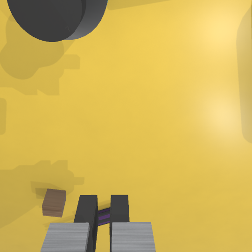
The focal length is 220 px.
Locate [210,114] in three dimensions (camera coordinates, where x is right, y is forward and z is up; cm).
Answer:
(9.2, 24.3, 1.3)

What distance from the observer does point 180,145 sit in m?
0.273

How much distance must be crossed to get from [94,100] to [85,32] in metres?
0.115

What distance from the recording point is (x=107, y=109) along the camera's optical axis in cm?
23.8

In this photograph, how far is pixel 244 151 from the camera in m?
0.280

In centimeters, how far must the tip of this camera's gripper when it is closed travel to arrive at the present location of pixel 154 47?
14.0

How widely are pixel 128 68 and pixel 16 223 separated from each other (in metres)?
0.362

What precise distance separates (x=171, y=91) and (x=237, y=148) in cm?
12.4

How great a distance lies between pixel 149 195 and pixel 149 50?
0.740ft

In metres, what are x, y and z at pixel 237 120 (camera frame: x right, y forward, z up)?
(0.125, 0.249, 0.006)

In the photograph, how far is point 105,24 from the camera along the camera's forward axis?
0.602 ft

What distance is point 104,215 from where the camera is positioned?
1.140ft

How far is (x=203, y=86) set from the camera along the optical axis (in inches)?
8.71

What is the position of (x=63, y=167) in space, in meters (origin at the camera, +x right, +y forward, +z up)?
(-0.086, 0.298, -0.057)

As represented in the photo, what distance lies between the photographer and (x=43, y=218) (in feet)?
1.257

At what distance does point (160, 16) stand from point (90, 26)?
0.088m

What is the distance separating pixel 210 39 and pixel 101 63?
0.099 metres

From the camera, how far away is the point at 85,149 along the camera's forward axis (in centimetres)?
27.6

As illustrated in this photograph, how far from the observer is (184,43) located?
0.194 m
